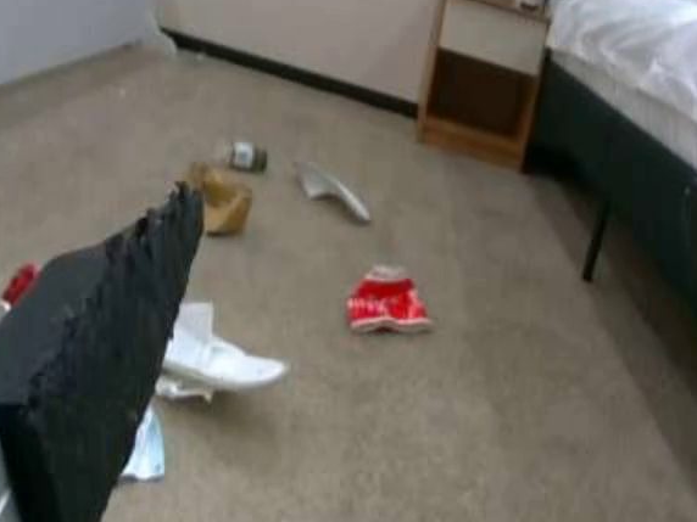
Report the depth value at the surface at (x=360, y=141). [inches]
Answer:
Around 79.2in.
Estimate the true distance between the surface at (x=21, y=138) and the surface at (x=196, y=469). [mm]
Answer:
Around 960mm.
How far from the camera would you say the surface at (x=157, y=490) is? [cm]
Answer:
Around 71.0cm.
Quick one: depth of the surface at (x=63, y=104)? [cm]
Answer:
Around 165.6cm.
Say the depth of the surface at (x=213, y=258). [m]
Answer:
Around 1.165m.
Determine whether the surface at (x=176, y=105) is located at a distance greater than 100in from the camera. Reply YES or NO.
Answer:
NO.
